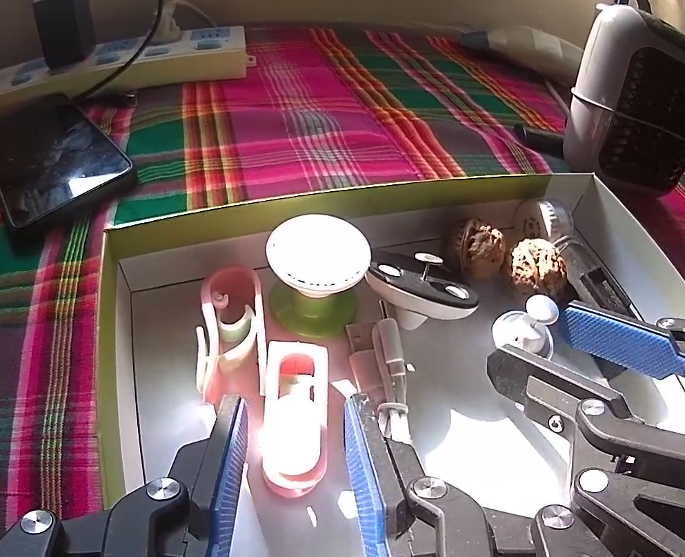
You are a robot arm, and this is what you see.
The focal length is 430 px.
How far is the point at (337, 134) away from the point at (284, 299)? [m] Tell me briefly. The distance is about 0.138 metres.
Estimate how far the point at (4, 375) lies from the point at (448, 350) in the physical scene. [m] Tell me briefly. My estimate is 0.177 metres.
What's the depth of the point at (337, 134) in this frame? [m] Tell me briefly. Somewhere near 0.251 metres.
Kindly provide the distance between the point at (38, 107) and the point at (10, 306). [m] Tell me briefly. Looks like 0.197 metres.
